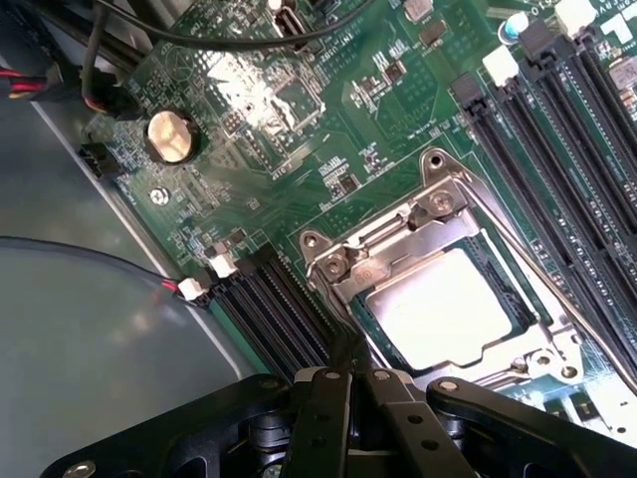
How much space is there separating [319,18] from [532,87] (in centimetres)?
7.2

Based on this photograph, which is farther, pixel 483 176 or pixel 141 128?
pixel 141 128

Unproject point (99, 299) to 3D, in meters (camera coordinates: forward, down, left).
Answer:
(0.146, 0.021, 0.082)

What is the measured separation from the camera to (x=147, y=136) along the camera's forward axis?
0.520 feet

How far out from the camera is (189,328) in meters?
0.174

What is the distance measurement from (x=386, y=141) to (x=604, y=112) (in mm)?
66

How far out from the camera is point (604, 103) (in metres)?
0.117

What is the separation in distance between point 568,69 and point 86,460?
15.5 centimetres

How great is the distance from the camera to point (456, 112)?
13.1cm

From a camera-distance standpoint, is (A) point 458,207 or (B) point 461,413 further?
(A) point 458,207

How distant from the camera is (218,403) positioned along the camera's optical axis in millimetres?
96

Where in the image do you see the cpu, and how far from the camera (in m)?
[444, 309], 0.146 m

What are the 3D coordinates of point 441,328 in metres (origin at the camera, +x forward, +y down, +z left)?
(0.148, 0.032, -0.047)

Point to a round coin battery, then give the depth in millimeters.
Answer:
[166, 134], 156 millimeters

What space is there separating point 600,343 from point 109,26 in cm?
23.7

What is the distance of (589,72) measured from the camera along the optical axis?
0.114m

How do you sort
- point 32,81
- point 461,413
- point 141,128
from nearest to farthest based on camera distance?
point 461,413 < point 32,81 < point 141,128

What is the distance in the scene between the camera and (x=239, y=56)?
0.144 m

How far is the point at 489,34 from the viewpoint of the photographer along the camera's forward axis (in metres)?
0.121
